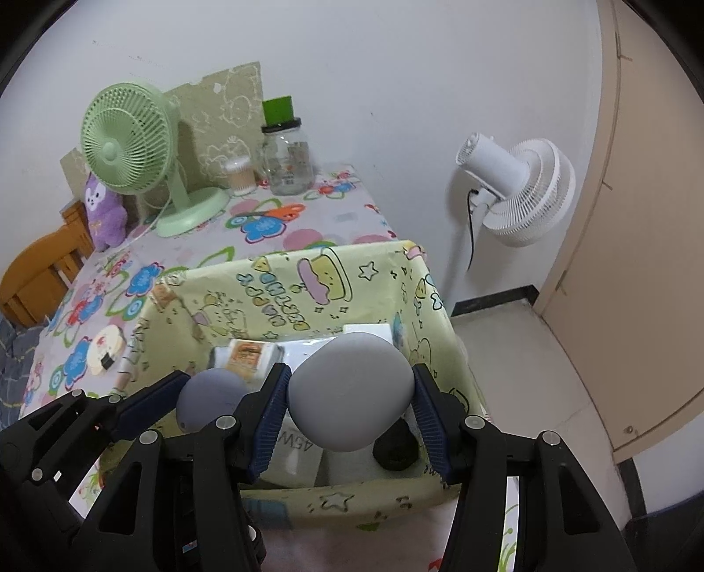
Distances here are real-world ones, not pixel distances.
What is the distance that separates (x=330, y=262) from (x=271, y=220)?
0.275 metres

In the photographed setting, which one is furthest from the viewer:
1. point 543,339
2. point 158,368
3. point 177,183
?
point 543,339

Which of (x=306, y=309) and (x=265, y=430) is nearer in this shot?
(x=265, y=430)

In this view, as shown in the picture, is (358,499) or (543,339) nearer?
(358,499)

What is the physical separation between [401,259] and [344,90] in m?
0.500

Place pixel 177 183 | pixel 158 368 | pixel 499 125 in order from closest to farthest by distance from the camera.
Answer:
pixel 158 368 < pixel 177 183 < pixel 499 125

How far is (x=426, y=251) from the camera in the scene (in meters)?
0.814

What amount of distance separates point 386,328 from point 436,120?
0.580 meters

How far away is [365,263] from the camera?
183 millimetres

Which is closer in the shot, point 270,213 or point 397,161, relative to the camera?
point 270,213

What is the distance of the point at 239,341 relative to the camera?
0.215m

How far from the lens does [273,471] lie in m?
0.135

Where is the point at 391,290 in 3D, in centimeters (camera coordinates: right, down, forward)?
(3.1, -0.9, 19.9)

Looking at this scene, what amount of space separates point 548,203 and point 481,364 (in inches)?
29.29

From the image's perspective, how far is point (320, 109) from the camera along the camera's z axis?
1.551 ft

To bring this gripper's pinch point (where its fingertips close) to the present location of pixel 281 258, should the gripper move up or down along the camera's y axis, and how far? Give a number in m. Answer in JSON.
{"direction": "up", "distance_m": 0.065}

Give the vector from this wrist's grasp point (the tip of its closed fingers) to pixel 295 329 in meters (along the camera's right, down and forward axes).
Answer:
(-0.045, -0.014, 0.088)

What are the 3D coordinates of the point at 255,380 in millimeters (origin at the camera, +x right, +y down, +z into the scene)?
(-70, 58, 188)

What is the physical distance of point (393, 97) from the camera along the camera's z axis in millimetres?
472

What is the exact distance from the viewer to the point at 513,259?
931 millimetres

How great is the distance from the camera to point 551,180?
0.381 metres

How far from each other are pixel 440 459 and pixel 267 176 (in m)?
0.506

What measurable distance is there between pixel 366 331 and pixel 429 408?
12.3 centimetres

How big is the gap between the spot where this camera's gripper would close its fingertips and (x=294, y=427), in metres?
0.062

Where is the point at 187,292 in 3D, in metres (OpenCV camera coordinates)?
(-0.125, -0.007, 0.182)

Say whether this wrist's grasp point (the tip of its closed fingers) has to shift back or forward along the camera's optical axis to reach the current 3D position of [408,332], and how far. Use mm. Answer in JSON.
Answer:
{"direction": "forward", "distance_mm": 43}

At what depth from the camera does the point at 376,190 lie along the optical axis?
64.1 centimetres
